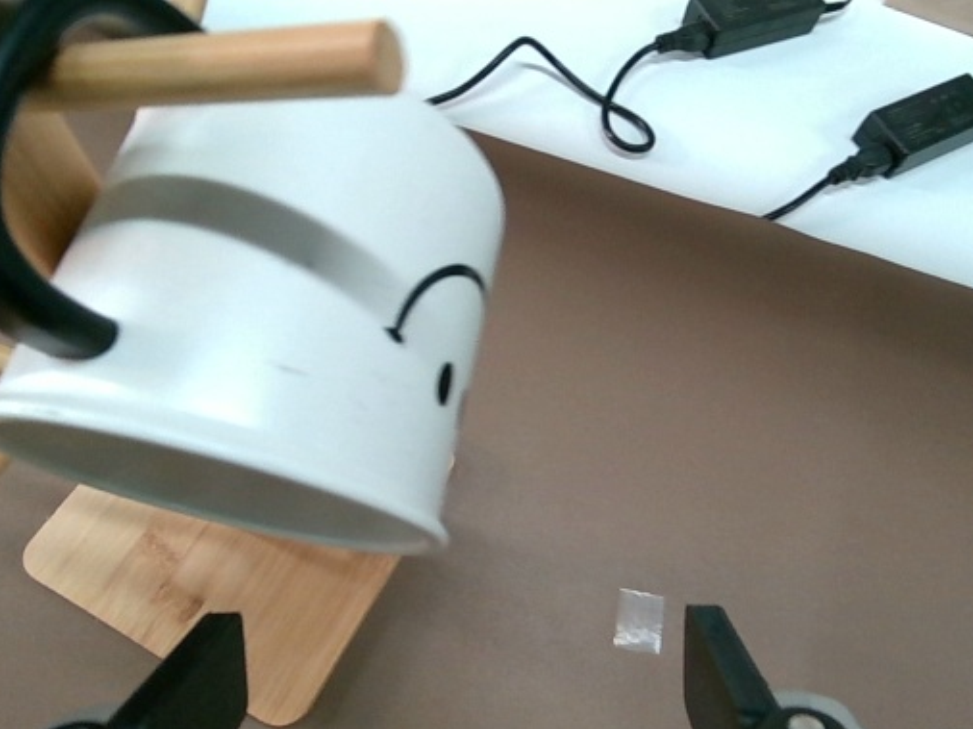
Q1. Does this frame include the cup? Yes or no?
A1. yes

